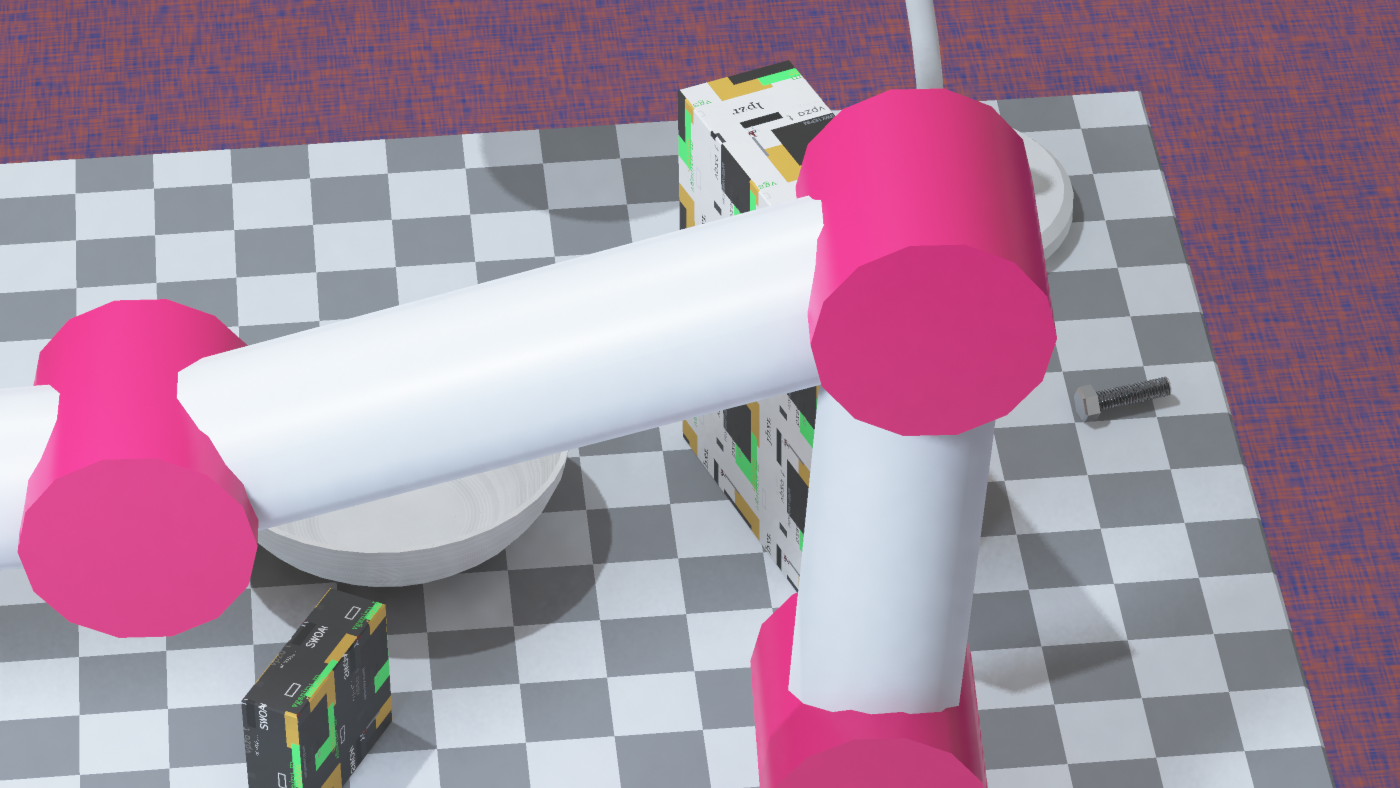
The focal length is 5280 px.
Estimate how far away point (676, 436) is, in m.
2.586
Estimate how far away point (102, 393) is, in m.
2.122
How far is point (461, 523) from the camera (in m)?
2.530
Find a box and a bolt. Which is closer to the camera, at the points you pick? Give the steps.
Box: at (321, 698), depth ≈ 234.1 cm
Bolt: at (1117, 396), depth ≈ 259.0 cm
Depths: 234.1 < 259.0
Closer: box
